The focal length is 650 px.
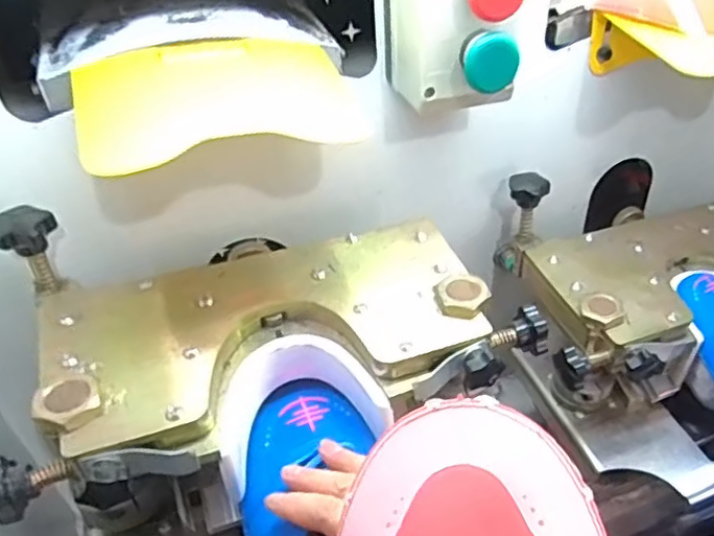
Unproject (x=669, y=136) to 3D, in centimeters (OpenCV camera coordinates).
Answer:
(31.3, -13.2, 62.8)

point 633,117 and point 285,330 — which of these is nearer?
point 285,330

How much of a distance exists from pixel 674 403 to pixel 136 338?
18.27 inches

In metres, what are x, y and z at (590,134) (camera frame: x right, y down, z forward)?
(0.219, -0.125, 0.598)

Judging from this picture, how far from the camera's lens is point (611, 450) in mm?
522

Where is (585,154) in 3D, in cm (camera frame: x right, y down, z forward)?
(21.8, -10.8, 61.0)

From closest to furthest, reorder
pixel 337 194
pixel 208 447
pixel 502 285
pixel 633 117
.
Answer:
1. pixel 208 447
2. pixel 337 194
3. pixel 633 117
4. pixel 502 285

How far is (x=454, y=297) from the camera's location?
44.0 cm

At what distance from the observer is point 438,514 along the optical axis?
29.6cm

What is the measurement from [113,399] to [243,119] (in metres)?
0.183

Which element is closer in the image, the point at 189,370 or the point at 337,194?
the point at 189,370

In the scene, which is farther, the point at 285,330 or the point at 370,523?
the point at 285,330

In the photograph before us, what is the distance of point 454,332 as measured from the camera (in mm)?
429

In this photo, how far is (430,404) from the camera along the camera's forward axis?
31.6 cm

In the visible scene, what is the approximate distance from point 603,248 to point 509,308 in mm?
123

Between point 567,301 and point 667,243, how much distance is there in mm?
142

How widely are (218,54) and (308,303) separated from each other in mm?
166

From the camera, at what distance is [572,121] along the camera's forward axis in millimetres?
583

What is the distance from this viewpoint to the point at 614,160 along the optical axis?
629mm

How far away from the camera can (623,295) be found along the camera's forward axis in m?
0.535

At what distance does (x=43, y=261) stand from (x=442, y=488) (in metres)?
0.322

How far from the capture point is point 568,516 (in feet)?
0.937

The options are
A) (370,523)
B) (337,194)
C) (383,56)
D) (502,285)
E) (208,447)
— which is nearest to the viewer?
(370,523)
